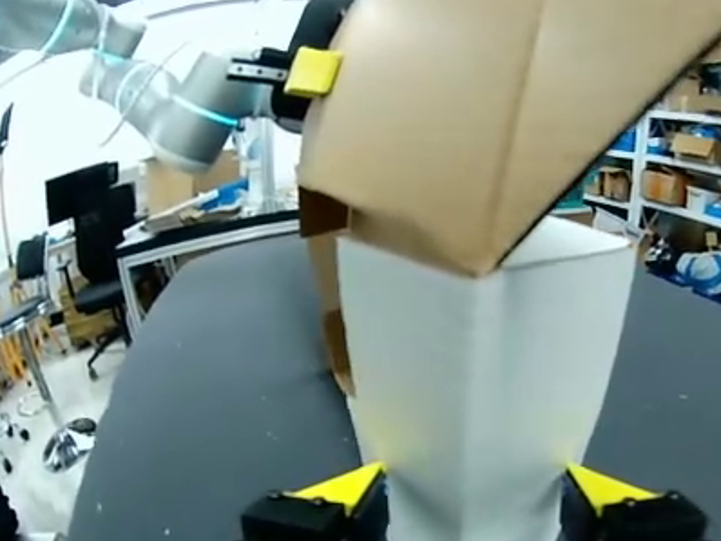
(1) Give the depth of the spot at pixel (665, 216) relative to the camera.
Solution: Roughly 83.4 inches.
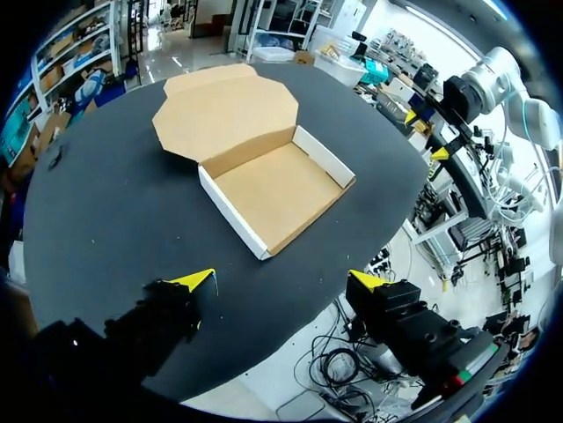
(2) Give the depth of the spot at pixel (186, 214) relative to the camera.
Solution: Roughly 8.9 inches.
